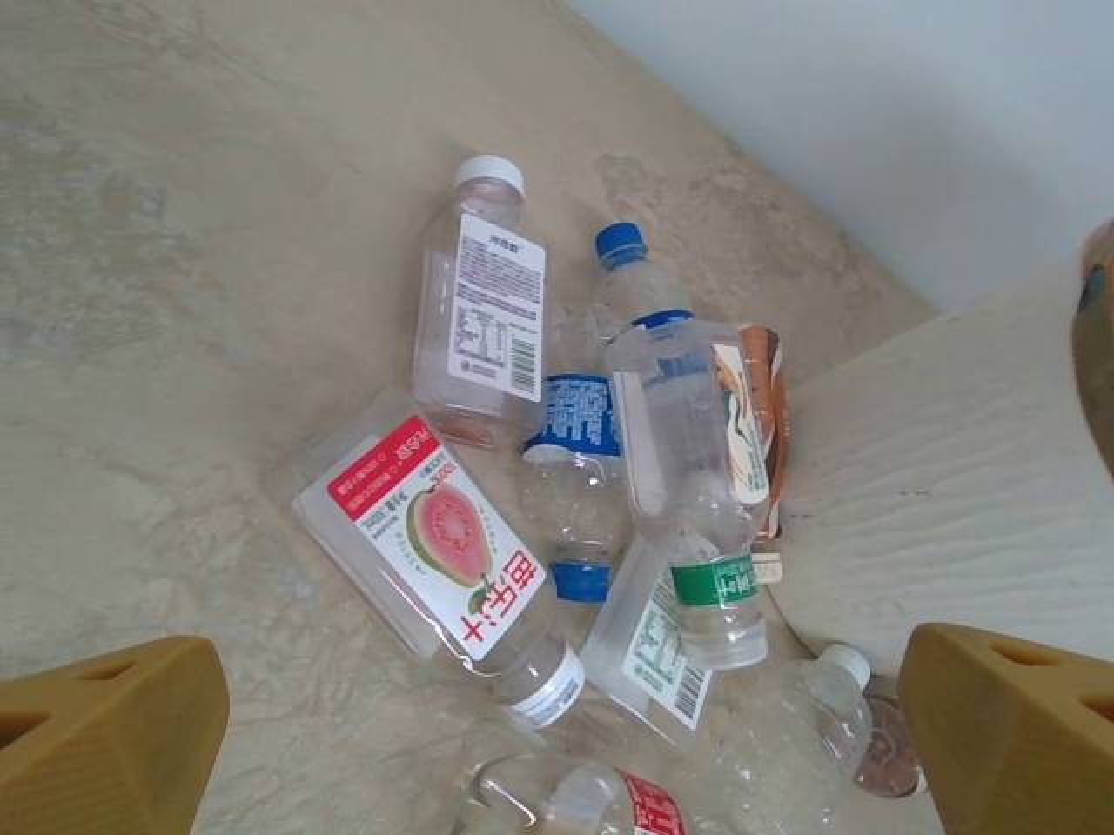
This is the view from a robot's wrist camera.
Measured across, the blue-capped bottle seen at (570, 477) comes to five centimetres.
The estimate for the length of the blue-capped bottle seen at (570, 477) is fifteen centimetres.
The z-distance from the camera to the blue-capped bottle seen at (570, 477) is thirty-five centimetres.
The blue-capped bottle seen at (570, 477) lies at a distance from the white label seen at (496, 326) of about eight centimetres.
